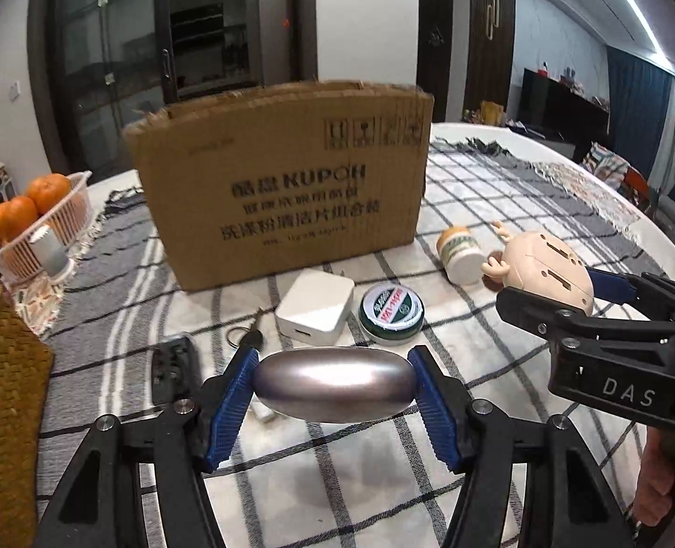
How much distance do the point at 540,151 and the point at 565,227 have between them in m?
0.511

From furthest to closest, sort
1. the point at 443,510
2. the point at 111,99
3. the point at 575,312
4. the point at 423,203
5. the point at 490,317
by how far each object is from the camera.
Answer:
1. the point at 111,99
2. the point at 423,203
3. the point at 490,317
4. the point at 443,510
5. the point at 575,312

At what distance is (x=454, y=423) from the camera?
0.223ft

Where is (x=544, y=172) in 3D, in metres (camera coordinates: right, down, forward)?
(0.471, -0.231, 0.509)

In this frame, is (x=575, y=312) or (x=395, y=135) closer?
(x=575, y=312)

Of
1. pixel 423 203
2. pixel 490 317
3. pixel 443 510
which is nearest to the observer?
pixel 443 510

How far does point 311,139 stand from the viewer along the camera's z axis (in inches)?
7.09

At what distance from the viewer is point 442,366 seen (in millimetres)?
189

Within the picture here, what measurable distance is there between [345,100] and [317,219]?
9.6cm

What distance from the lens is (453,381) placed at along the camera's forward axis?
0.086m

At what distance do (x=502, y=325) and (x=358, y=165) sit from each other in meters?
0.174

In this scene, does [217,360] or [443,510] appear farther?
[217,360]

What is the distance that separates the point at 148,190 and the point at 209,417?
165 millimetres

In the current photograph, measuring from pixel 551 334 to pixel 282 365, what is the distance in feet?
0.358

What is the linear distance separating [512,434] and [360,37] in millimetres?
1655

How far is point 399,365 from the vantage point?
0.100 m

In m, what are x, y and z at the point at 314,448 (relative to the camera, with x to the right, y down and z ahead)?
(-0.013, 0.103, 0.149)

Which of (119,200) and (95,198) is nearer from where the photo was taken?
(119,200)

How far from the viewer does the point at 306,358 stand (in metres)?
0.102

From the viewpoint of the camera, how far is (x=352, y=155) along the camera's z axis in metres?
0.198

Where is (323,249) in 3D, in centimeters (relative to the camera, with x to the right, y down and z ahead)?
(-1.3, -2.1, 25.2)

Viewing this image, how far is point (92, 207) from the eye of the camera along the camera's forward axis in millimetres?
402

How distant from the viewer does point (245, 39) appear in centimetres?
245.0
